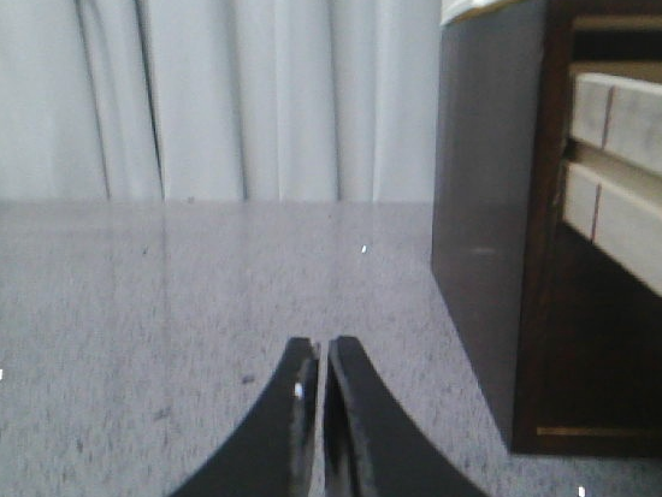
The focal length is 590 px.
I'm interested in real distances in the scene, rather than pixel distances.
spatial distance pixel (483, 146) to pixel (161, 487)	0.24 metres.
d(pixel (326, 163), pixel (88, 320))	0.41 metres.
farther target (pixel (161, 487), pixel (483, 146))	Pixel (483, 146).
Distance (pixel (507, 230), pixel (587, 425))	0.10 metres.
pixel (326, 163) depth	0.78 metres.
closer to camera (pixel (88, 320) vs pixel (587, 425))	Pixel (587, 425).
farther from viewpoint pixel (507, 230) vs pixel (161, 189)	Pixel (161, 189).
